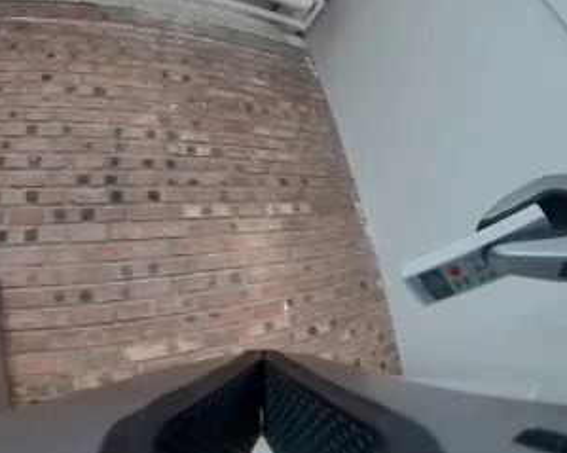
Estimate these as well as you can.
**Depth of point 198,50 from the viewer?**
116.0 centimetres.

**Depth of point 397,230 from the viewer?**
124.0 centimetres.

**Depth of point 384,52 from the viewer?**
121.8 centimetres.

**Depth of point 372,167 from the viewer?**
133.0 centimetres.

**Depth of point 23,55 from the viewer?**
72.5 centimetres.

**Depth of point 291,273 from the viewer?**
105.4 centimetres.

